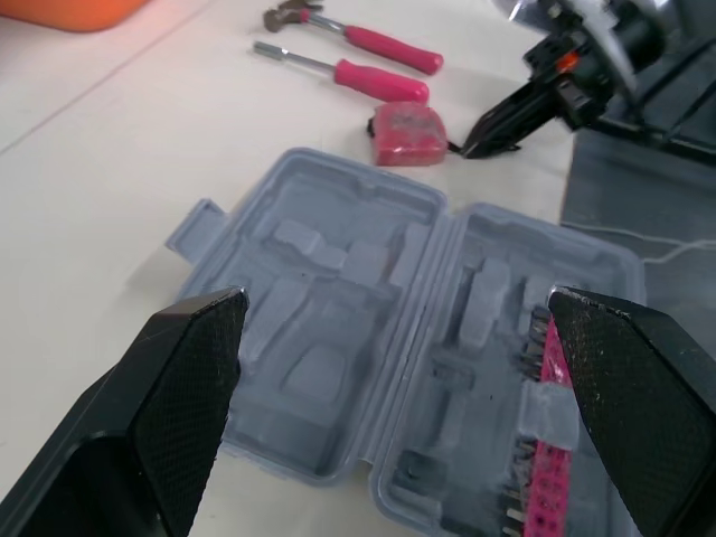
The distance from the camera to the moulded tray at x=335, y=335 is 244 millimetres.
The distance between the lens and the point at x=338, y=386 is 227 millimetres.
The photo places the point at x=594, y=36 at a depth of 277 millimetres.
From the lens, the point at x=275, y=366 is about 231 millimetres away.
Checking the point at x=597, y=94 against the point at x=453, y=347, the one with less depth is the point at x=453, y=347.
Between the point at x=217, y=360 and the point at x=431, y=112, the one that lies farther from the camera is the point at x=431, y=112.
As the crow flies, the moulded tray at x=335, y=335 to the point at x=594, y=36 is 249 millimetres.
